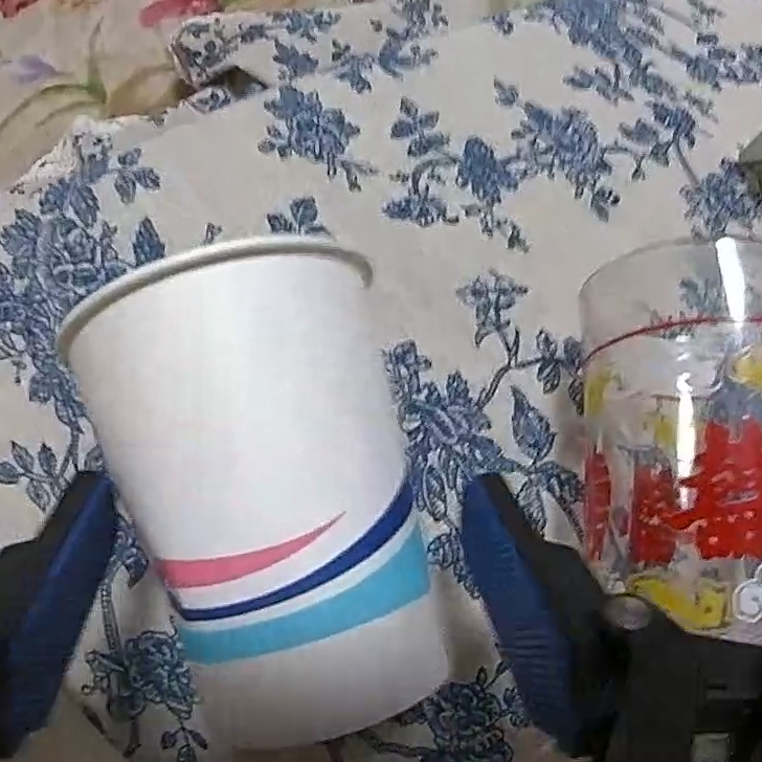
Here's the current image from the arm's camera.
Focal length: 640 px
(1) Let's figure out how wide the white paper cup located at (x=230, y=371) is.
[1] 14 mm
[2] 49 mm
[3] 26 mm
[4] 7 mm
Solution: 2
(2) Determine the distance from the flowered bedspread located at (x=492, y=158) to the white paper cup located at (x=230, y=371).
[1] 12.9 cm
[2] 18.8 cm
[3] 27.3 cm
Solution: 1
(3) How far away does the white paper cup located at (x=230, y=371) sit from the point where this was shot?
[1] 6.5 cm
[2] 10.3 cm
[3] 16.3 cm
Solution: 2
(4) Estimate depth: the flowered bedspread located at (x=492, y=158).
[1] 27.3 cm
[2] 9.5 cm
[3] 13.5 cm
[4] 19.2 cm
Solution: 4
